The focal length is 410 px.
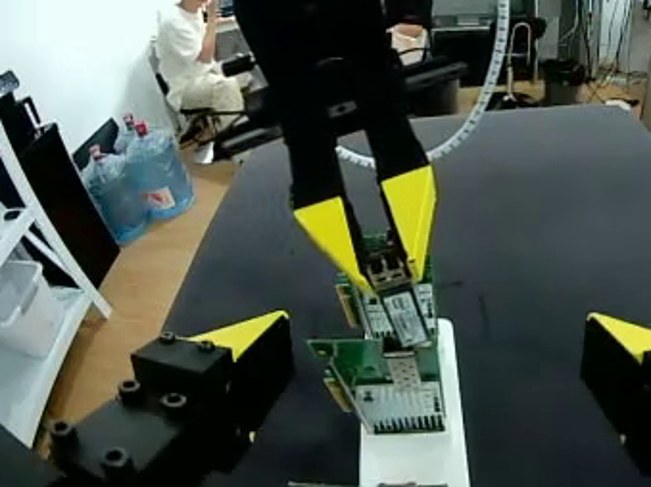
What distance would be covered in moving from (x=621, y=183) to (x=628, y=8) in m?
2.327

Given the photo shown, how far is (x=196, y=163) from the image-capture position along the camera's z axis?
2394mm

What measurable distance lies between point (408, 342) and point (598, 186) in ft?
1.330

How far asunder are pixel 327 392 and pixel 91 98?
2.330m

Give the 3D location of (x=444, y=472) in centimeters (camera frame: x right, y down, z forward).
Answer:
(7.5, 17.7, 26.2)

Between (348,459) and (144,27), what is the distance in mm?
2869

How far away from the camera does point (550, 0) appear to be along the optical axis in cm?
195.9

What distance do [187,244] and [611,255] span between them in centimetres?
173.4

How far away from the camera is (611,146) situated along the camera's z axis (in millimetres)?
478

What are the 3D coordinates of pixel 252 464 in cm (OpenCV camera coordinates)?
(-7.3, 18.9, 30.7)

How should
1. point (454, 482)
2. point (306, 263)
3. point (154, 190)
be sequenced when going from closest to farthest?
point (454, 482) → point (306, 263) → point (154, 190)

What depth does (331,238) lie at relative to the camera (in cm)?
19.2

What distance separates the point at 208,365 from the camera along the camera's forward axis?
77mm

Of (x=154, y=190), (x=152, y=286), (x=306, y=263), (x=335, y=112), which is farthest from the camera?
(x=154, y=190)

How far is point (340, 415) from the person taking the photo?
32.6 cm

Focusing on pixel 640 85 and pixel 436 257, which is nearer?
pixel 436 257

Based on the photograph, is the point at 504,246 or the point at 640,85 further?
the point at 640,85

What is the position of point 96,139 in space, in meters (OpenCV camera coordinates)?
(-1.358, -0.508, 2.016)

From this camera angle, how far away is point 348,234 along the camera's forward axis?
0.189 metres

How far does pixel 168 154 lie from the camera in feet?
6.053

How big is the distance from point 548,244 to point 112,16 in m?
2.659

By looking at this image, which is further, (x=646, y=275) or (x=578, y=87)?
(x=578, y=87)

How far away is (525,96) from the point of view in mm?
2136
